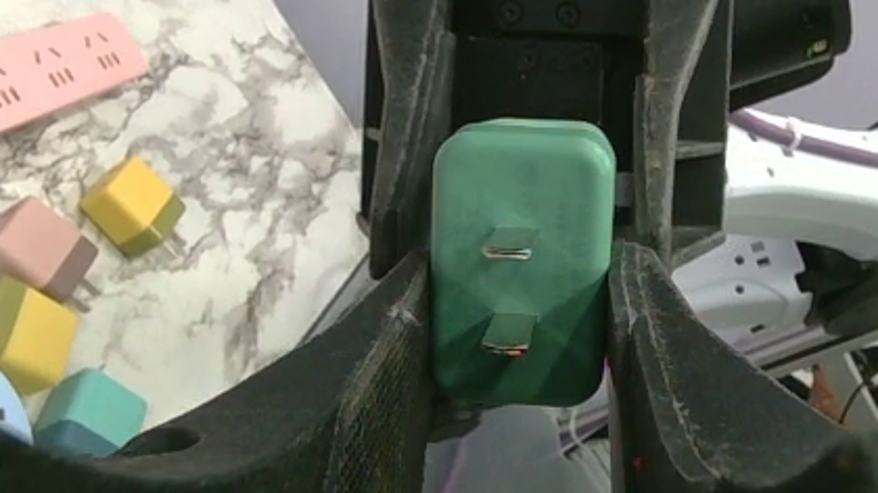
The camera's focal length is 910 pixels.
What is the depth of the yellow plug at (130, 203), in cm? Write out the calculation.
Physical span ≈ 4.8 cm
Opposite edges: (104, 175), (164, 239)
Apparent span = √((164 - 104)² + (239 - 175)²) = 88 px
Depth = focal length · physical span / apparent span = 910 · 4.8 / 88 = 49.6 cm
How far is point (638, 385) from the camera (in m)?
0.091
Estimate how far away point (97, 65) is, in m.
0.527
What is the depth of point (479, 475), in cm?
75.4
